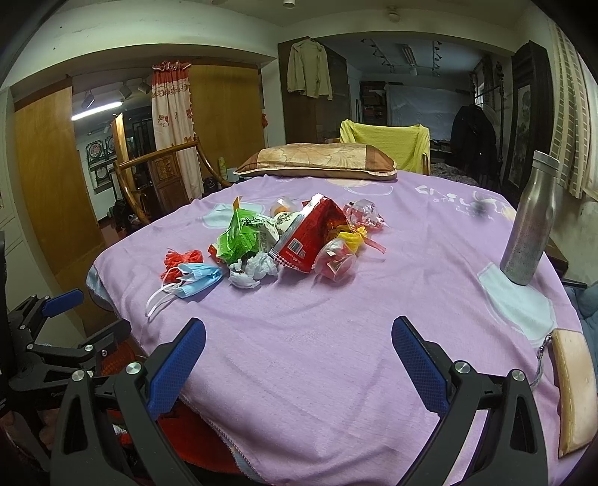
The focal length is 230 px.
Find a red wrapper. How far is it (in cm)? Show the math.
Location: (302, 242)
Edges: (286, 266), (335, 203)
Span in pixels = sqrt((335 - 286)^2 + (266 - 203)^2) = 80 px
Actual span ≈ 10.4 cm
Depth = focal length * actual span / span in pixels = 230 * 10.4 / 80 = 29.9 cm
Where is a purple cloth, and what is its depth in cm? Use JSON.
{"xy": [299, 375], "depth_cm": 18.2}
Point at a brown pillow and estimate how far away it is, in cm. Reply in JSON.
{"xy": [345, 161], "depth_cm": 74.1}
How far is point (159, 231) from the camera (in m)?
0.475
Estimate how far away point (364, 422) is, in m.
0.136
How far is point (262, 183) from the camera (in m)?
0.737
